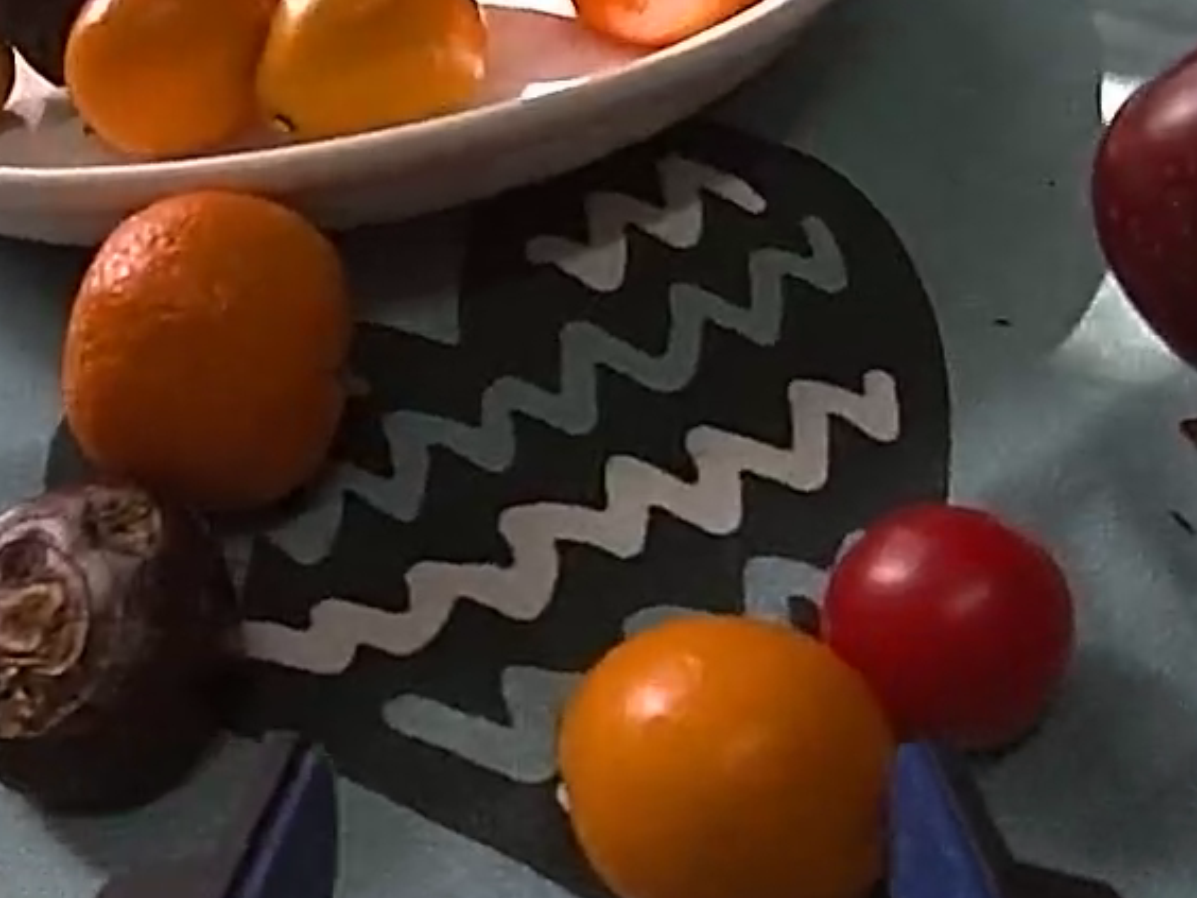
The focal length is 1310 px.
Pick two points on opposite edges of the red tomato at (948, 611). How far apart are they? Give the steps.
True span ≈ 3.1 cm
Edge pixels: (874, 522), (1037, 718)
Span in pixels = sqrt((1037 - 874)^2 + (718 - 522)^2) = 255 px
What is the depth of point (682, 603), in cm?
17.6
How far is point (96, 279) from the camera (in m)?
0.168
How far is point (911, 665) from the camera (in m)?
0.143
